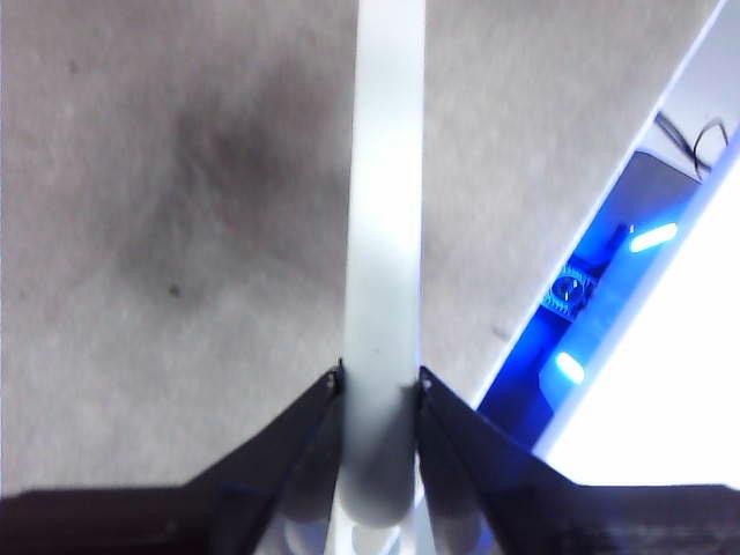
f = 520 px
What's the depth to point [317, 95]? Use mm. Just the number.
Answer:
251
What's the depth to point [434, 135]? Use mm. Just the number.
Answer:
247
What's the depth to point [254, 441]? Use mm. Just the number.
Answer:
93
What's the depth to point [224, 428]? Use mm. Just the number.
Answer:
255
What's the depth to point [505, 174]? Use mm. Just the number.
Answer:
244
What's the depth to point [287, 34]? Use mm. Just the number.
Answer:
252
